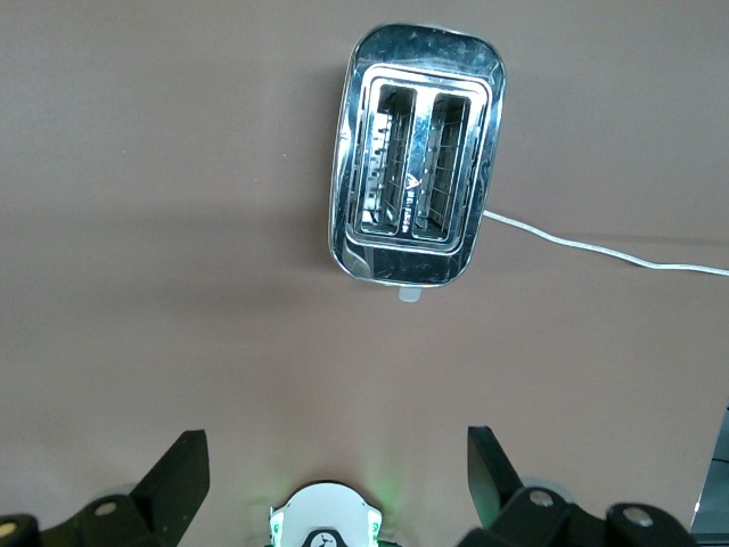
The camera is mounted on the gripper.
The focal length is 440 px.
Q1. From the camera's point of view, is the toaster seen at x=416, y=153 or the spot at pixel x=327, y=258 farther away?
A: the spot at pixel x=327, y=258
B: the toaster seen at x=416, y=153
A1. A

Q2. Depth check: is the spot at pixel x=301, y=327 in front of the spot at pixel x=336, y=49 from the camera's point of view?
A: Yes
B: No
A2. B

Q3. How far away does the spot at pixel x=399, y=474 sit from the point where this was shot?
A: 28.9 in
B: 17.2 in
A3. A

